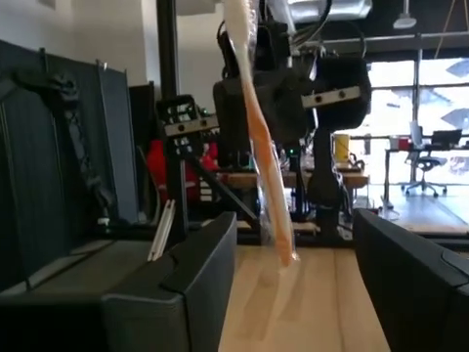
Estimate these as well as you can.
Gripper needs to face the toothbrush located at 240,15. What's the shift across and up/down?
27 millimeters left, then 76 millimeters up
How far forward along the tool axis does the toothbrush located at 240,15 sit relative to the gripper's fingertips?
101 millimeters
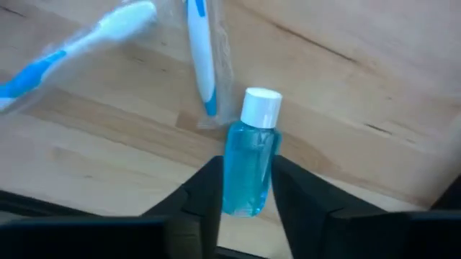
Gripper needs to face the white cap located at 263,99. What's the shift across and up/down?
9 millimeters right, then 24 millimeters up
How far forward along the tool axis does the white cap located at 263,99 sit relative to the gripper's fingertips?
36 millimeters
